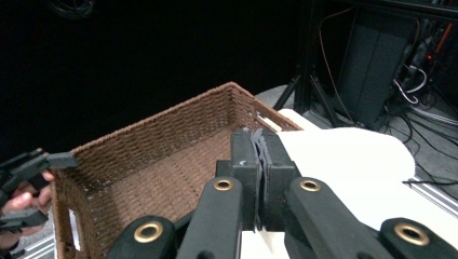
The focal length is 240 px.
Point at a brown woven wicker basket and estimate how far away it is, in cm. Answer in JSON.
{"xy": [142, 174], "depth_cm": 51.3}
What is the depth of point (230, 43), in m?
1.199
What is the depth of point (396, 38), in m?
1.049
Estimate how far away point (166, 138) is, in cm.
51.5
